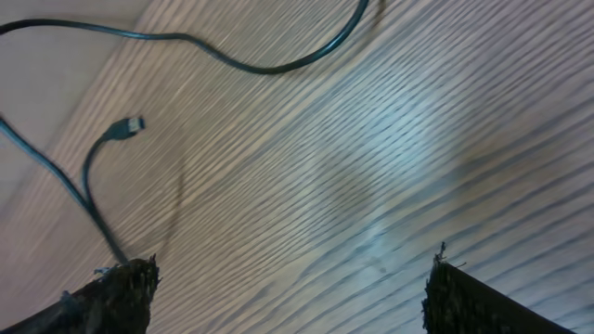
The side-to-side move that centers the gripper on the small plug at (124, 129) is 16.1 centimeters left.
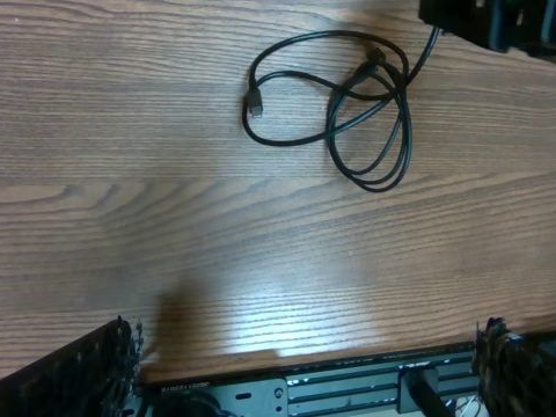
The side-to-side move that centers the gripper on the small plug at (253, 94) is 5.5 centimeters left.
